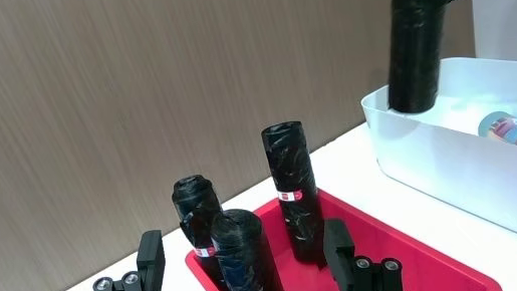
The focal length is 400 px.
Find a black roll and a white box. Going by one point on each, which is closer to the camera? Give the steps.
Black roll: pixel (247, 263), depth ≈ 29.1 cm
White box: pixel (432, 151), depth ≈ 46.9 cm
Depths: 29.1 < 46.9
Closer: black roll
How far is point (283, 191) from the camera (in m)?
0.43
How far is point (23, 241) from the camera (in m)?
0.51
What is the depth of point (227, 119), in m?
0.61
